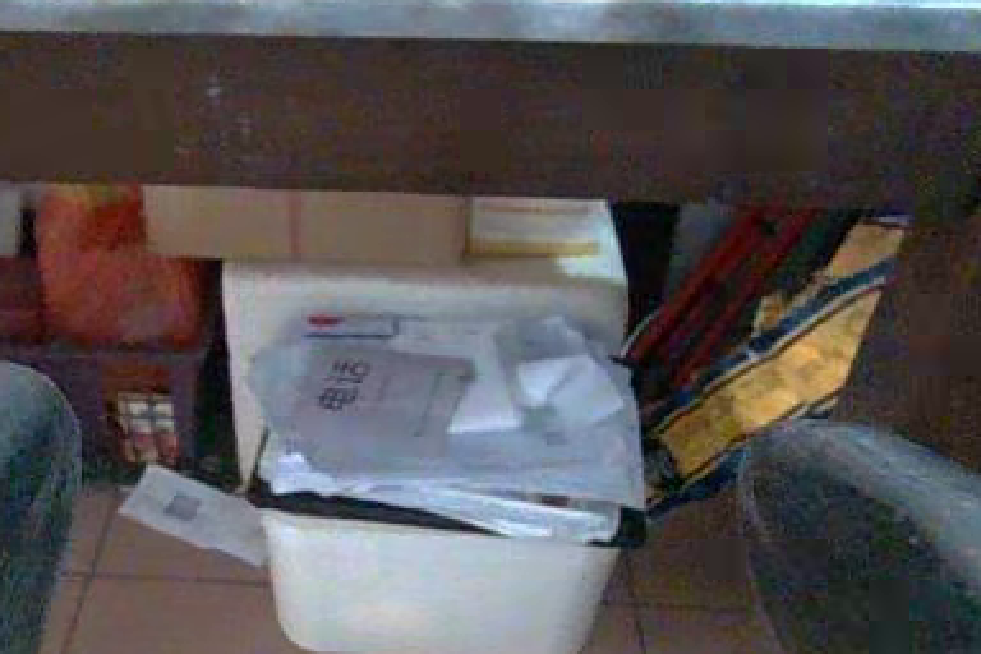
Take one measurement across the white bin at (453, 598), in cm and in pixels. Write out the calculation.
Actual size ≈ 28.0 cm
Edges: (272, 579), (593, 613)
Apparent size = √((593 − 272)² + (613 − 579)²) = 323 px
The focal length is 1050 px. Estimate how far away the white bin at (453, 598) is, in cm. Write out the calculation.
Distance = focal length × actual size / apparent size = 1050 × 28.0 / 323 = 91.0 cm
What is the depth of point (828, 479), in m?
0.09
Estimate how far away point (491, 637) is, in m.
0.94
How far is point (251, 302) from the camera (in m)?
0.99
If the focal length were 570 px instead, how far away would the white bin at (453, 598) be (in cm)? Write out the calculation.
Distance = focal length × actual size / apparent size = 570 × 28.0 / 323 = 49.4 cm
